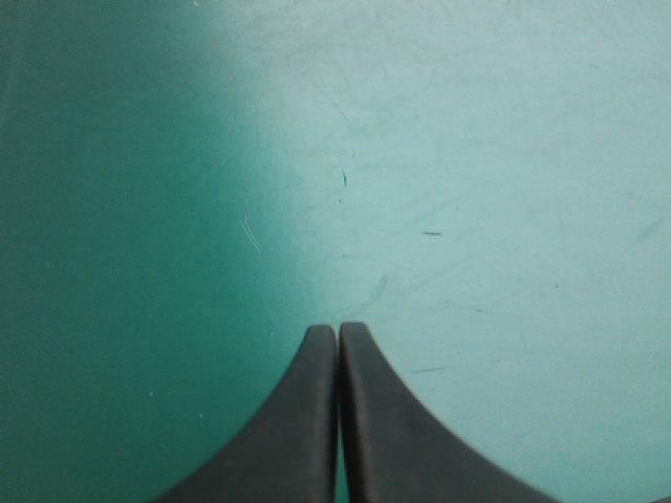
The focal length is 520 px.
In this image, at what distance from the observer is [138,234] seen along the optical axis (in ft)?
0.810

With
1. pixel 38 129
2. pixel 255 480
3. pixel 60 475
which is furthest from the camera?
pixel 38 129

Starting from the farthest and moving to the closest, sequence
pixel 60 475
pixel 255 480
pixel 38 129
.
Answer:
pixel 38 129, pixel 60 475, pixel 255 480

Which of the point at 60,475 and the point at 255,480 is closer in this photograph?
the point at 255,480

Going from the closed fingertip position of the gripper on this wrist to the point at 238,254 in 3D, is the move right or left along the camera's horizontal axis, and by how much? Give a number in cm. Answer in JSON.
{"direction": "left", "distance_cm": 4.5}

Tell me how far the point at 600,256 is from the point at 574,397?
66 mm

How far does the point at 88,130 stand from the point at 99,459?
6.30 inches

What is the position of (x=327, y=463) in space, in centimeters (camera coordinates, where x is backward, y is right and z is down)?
(-6.8, -0.1, 3.1)

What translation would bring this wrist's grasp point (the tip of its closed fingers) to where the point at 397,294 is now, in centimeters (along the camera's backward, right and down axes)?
(-11.2, 2.8, 0.0)

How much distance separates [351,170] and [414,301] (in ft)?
0.240

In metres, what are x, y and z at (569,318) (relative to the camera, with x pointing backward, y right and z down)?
(-0.227, 0.103, 0.040)

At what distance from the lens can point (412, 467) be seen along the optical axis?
0.212ft

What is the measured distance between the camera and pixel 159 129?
271mm

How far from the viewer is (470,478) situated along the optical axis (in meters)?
0.062

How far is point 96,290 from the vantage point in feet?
0.774

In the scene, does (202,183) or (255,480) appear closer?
(255,480)

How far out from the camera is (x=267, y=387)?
217 millimetres

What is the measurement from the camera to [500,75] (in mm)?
282

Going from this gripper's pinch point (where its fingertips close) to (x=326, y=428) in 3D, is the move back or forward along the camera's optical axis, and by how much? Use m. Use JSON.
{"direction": "back", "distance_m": 0.043}

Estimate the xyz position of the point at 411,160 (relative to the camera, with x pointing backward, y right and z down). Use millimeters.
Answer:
(-261, 40, -33)

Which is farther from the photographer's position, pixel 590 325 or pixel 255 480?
pixel 590 325

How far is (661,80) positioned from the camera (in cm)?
27.8

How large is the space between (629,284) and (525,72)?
0.123 metres

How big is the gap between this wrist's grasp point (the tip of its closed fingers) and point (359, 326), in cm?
1.2

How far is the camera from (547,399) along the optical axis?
0.699 feet

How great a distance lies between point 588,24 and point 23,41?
0.318 metres

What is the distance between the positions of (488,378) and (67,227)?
20.4cm
